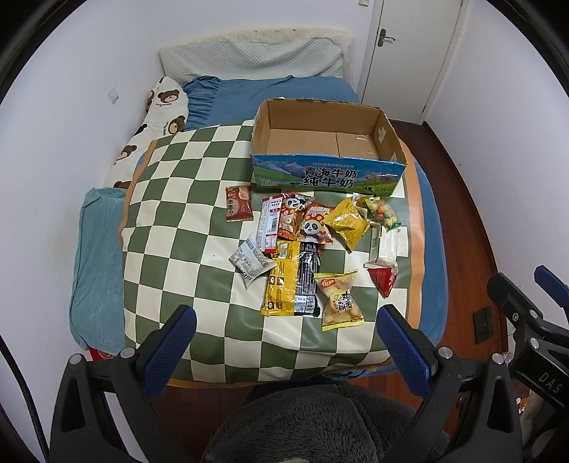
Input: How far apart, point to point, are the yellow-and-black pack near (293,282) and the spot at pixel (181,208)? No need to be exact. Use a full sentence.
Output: The estimated distance from the spot at pixel (181,208) to the yellow-and-black pack near (293,282) is 13 inches.
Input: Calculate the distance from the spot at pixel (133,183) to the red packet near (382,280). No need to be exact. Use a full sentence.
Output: Measured point to point, the spot at pixel (133,183) and the red packet near (382,280) are 29 inches apart.
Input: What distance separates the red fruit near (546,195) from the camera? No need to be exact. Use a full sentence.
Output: I'd need a view that shows the red fruit, and this one doesn't.
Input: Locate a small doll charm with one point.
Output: This image doesn't seem to have a small doll charm in it.
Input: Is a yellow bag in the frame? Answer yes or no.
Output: yes
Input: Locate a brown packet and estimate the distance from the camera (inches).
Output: (237,208), 19 inches
